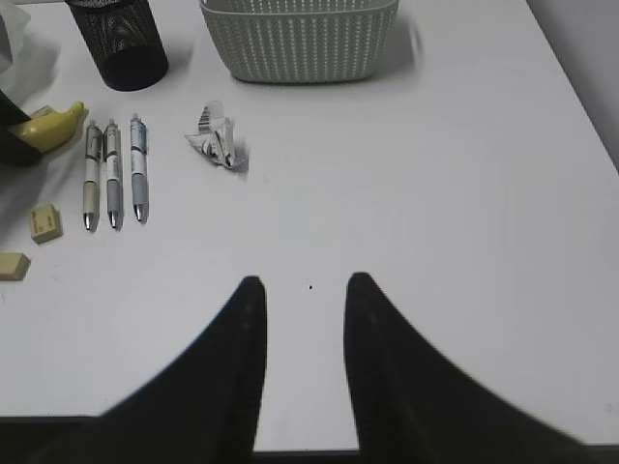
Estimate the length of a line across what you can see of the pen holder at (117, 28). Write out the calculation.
True size ≈ 7.4 cm
Opposite edges: (90, 51), (154, 20)
Apparent size = sqrt((154 - 90)^2 + (51 - 20)^2) = 71 px
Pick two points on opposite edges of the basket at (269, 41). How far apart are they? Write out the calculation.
True size ≈ 17.2 cm
Opposite edges: (214, 41), (384, 41)
Apparent size = 384 - 214 = 170 px
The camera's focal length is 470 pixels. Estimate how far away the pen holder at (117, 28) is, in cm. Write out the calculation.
Depth = focal length * true size / apparent size = 470 * 7.4 / 71 = 49.0 cm
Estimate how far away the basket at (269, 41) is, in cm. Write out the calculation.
Depth = focal length * true size / apparent size = 470 * 17.2 / 170 = 47.6 cm
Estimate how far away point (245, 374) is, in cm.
8.4
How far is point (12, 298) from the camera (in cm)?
37.8
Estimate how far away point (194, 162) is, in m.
0.458
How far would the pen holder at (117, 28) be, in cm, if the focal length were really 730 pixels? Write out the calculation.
Depth = focal length * true size / apparent size = 730 * 7.4 / 71 = 76.1 cm
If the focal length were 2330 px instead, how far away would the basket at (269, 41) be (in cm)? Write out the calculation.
Depth = focal length * true size / apparent size = 2330 * 17.2 / 170 = 235.7 cm
